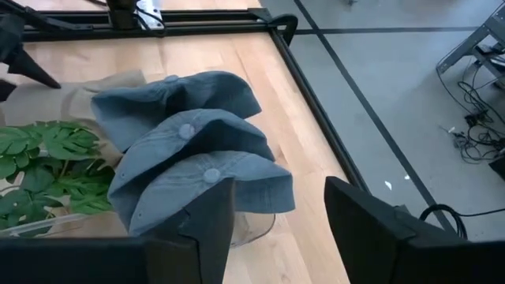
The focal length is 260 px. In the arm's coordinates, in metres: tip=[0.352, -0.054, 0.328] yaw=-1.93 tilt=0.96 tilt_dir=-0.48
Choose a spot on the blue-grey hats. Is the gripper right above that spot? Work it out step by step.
Blue-grey hats: at (190, 150)
Going straight down, the gripper lands at: (221, 276)
Offset right in the image ≈ -0.056 m
Offset up in the image ≈ 0.108 m
Image right, in the arm's axes = (cos(yaw), sin(yaw)) = (cos(-1.93), sin(-1.93)) = (-0.352, -0.936)
Image up, in the arm's axes = (-sin(yaw), cos(yaw)) = (0.936, -0.352)
Move = offset right · image right + offset up · image up = -0.056 · (-0.352, -0.936) + 0.108 · (0.936, -0.352) = (0.121, 0.014) m
Target = tip + move = (0.352, -0.054) + (0.121, 0.014) = (0.473, -0.040) m
Length of the move = √(0.121² + 0.014²) = 0.122 m
Lined up (within 0.02 m)? 0.122 ≥ 0.02, so no
